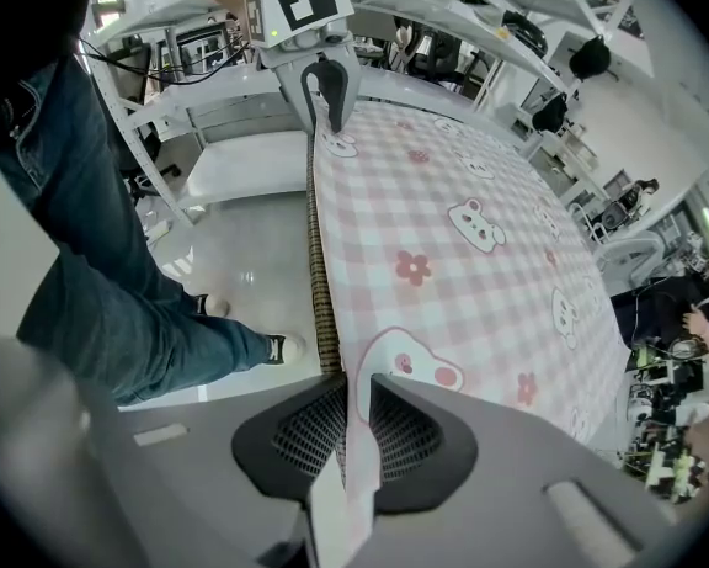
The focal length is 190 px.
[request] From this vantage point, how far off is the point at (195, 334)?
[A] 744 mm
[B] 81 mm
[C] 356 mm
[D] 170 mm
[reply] C
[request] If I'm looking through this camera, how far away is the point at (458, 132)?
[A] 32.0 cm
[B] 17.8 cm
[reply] A
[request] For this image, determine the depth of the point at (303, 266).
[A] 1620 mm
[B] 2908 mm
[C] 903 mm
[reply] C
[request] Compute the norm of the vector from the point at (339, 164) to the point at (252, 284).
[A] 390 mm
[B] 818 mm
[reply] B
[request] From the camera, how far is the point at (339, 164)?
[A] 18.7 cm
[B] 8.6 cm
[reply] A
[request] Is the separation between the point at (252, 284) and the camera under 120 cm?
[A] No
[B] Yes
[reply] B
